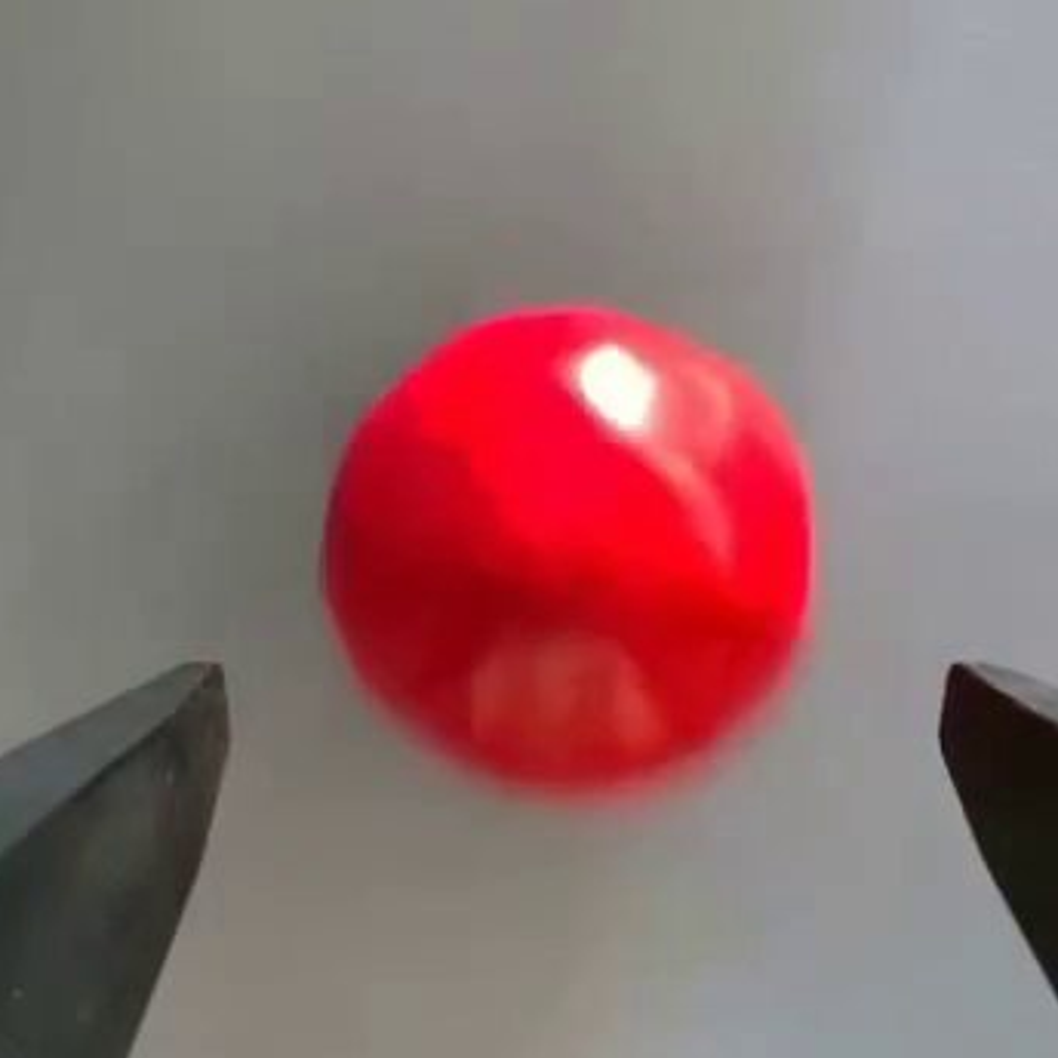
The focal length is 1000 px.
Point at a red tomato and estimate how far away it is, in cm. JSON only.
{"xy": [570, 536], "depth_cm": 14.3}
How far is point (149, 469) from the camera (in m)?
0.179
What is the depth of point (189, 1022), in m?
0.192
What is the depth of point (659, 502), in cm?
14.5
